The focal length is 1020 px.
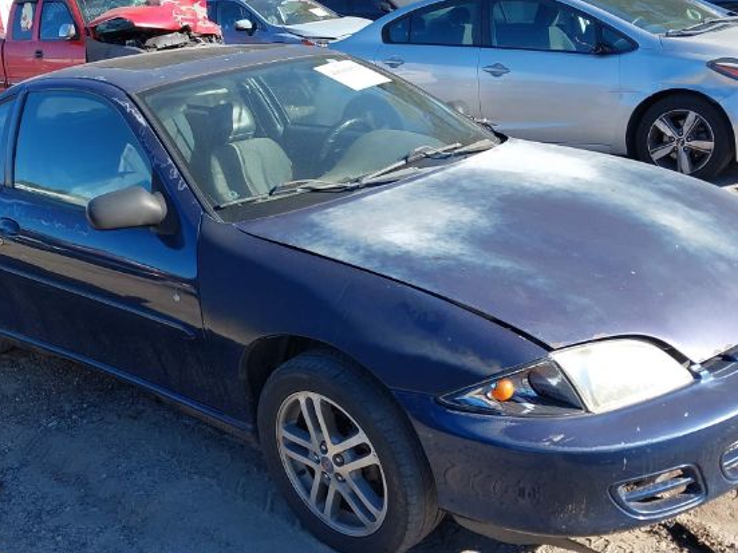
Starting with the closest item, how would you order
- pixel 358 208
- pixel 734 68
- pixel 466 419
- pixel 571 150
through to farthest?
1. pixel 466 419
2. pixel 358 208
3. pixel 571 150
4. pixel 734 68

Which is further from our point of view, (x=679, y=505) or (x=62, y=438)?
(x=62, y=438)

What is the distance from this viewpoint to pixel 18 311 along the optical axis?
4649 mm

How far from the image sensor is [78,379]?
198 inches

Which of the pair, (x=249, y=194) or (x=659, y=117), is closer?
(x=249, y=194)

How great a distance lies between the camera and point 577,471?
2738mm

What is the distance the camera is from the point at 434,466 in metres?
2.93

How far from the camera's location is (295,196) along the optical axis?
12.3ft

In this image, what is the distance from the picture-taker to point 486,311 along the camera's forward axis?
2931 mm

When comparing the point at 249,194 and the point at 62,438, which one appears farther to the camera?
the point at 62,438

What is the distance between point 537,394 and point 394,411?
0.43m

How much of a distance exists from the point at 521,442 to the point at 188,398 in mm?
1517

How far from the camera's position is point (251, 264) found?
3390 millimetres

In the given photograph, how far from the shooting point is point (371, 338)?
2.99 m

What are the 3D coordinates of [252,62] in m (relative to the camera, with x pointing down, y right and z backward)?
(-0.91, -0.50, -4.35)

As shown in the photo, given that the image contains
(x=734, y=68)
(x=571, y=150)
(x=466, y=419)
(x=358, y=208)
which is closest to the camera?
(x=466, y=419)

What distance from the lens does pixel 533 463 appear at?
2750mm

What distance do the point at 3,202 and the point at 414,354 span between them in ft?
8.13

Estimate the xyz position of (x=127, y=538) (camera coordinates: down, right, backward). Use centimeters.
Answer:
(93, -86, -358)

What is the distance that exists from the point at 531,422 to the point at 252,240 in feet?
3.90

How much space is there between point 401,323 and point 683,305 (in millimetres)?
833

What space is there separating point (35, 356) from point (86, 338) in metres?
1.32

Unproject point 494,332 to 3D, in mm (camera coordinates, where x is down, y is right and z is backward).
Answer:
(157, 350, -2867)
